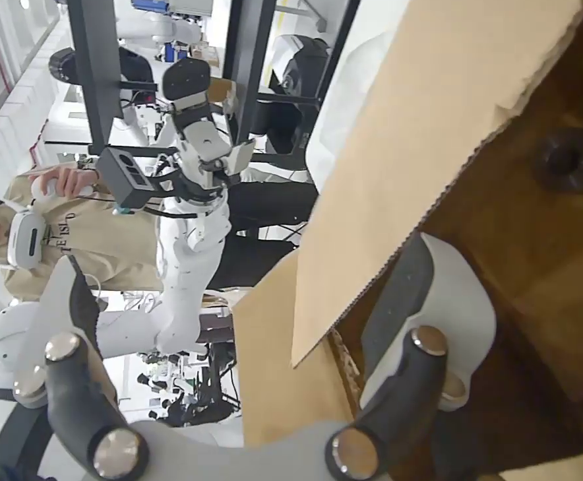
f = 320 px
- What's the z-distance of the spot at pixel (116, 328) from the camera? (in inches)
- Maybe 23.5 in.
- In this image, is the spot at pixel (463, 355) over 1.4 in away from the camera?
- yep
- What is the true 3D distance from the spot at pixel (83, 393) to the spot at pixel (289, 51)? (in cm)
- 179.4 cm
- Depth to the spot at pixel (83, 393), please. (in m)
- Looks like 0.070 m.
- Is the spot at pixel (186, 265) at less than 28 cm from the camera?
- nope
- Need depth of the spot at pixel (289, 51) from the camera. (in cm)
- The depth is 157.5 cm.
